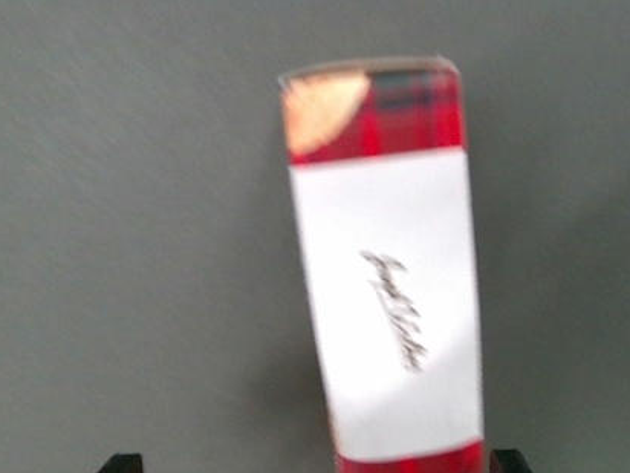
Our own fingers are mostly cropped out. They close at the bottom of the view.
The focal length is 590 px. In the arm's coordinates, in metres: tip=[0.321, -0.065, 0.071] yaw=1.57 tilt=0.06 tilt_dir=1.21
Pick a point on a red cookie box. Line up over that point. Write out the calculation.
Red cookie box: pixel (390, 300)
Spot straight below the gripper: (313, 367)
Error right in the image ≈ 0.020 m
Error up in the image ≈ 0.047 m
Image right, in the arm's axes = (cos(yaw), sin(yaw)) = (cos(1.57), sin(1.57)) = (0.001, 1.000)
Image up, in the arm's axes = (-sin(yaw), cos(yaw)) = (-1.000, 0.001)
Move = error right * image right + error up * image up = 0.020 * (0.001, 1.000) + 0.047 * (-1.000, 0.001) = (-0.047, 0.020) m
Goal = tip + move = (0.321, -0.065) + (-0.047, 0.020) = (0.274, -0.045) m
Length of the move = sqrt((-0.047)^2 + 0.020^2) = 0.051 m
Already lined up (within 0.02 m)? 0.051 >= 0.02, so no
